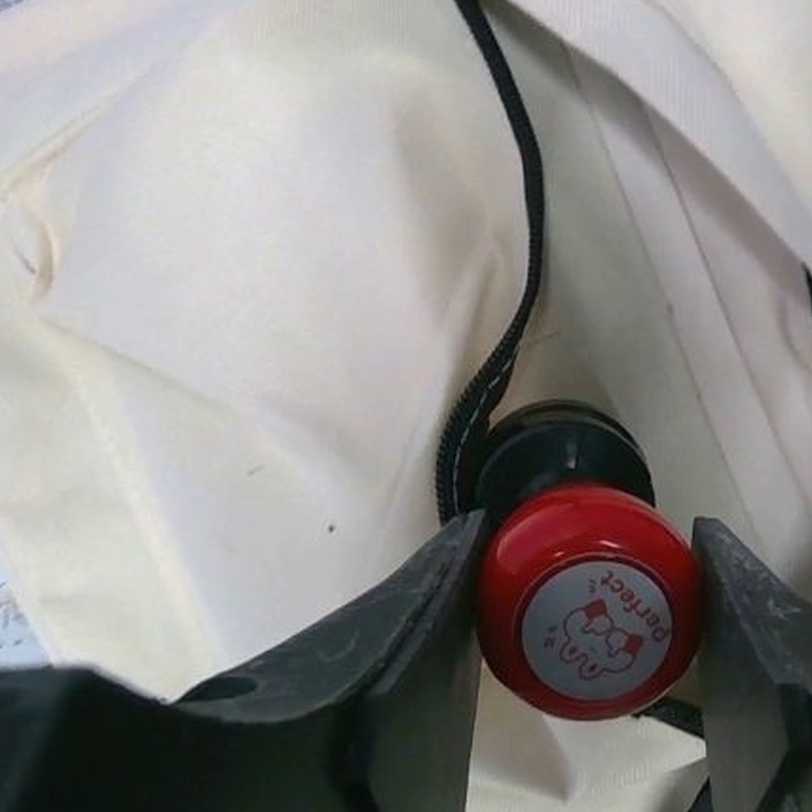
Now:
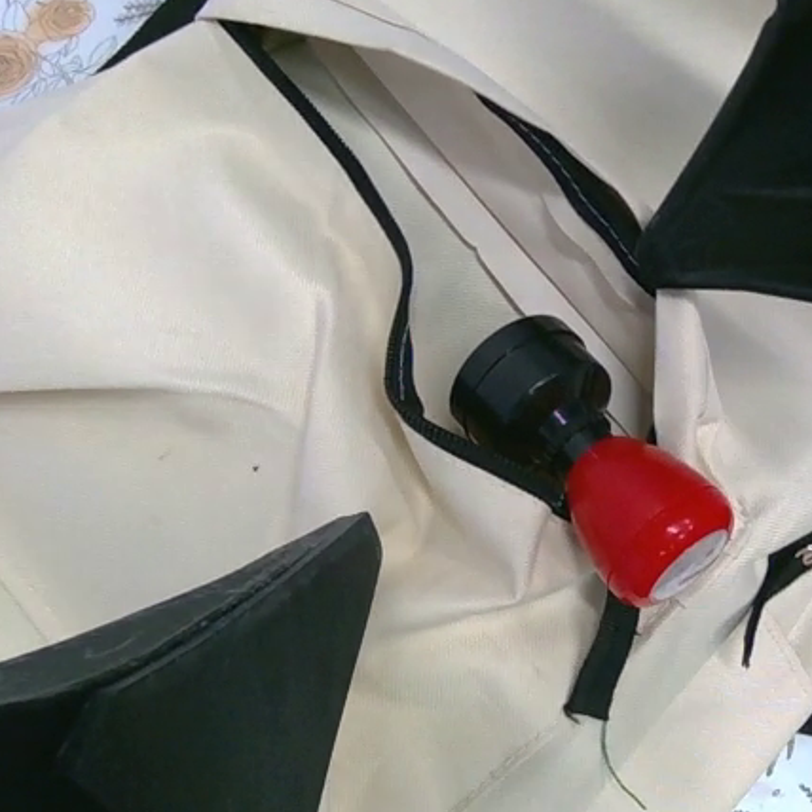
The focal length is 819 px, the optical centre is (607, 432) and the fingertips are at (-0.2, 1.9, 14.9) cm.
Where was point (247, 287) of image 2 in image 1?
[371, 301]
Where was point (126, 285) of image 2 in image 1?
[261, 262]
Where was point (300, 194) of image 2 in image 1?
[469, 177]
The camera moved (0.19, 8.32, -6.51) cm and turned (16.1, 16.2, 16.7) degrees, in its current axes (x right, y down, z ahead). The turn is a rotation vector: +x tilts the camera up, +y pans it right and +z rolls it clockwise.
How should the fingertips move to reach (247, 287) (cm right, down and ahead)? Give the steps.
In image 1: (371, 301)
Lens distortion: small
Corrected for the turn = (371, 301) rotated by (-16.1, -16.2, -16.7) degrees = (91, 651)
Disparity in y = 651 − 287 = 364 px
Pixels from centre = 651 − 432 = 219 px
Depth = (focal length × move down − pixels from centre × move ahead) / disparity = (819 × 8.32 − 219 × (-6.51)) / 364 = (6814.08 − (-1425.69)) / 364 = 8239.77 / 364 = 22.6 cm
Right of the camera = (x − centre x) × depth / focal length = (247 − 607) × 22.6 / 819 = -9.9 cm
Down from the camera = (y − centre y) × depth / focal length = (287 − 432) × 22.6 / 819 = -4.0 cm
Offset = (right, down, depth) − fingertips = (-9.9, -4.0, 22.6) − (-0.2, 1.9, 14.9) = (-9.7, -5.9, 7.7) cm
Between the fingers? no
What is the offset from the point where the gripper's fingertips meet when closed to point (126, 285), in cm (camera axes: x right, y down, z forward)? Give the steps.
In image 1: (261, 262)
Lens distortion: small
Corrected for the turn = (261, 262) rotated by (-16.1, -16.2, -16.7) degrees = (-63, 648)
Disparity in y = 648 − 285 = 363 px
Pixels from centre = 648 − 432 = 216 px
Depth = (focal length × move down − pixels from centre × move ahead) / disparity = (819 × 8.32 − 216 × (-6.51)) / 363 = (6814.08 − (-1406.16)) / 363 = 8220.24 / 363 = 22.6 cm
Right of the camera = (x − centre x) × depth / focal length = (126 − 607) × 22.6 / 819 = -13.3 cm
Down from the camera = (y − centre y) × depth / focal length = (285 − 432) × 22.6 / 819 = -4.1 cm
Offset = (right, down, depth) − fingertips = (-13.3, -4.1, 22.6) − (-0.2, 1.9, 14.9) = (-13.1, -6.0, 7.7) cm
Between the fingers? no
